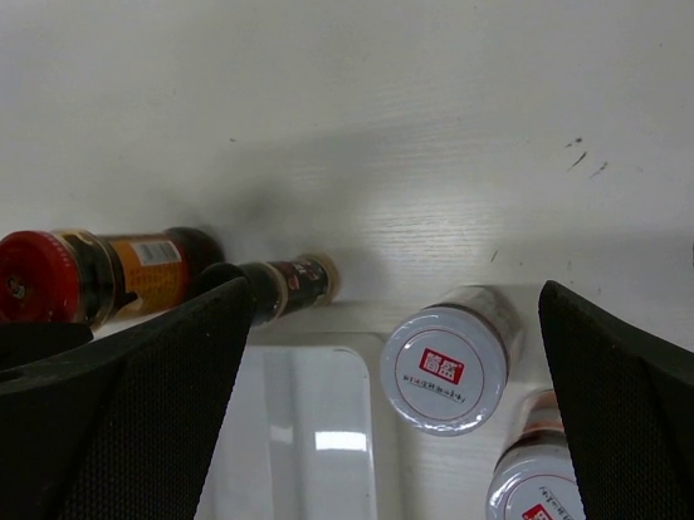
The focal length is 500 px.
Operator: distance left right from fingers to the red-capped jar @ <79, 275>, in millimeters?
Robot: Left 180 millimeters.
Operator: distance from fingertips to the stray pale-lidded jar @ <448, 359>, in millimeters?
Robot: 98 millimeters.
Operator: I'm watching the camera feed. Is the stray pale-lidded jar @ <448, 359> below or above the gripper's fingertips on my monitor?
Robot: Below.
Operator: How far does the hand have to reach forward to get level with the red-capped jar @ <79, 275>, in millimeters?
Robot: 71 millimeters.
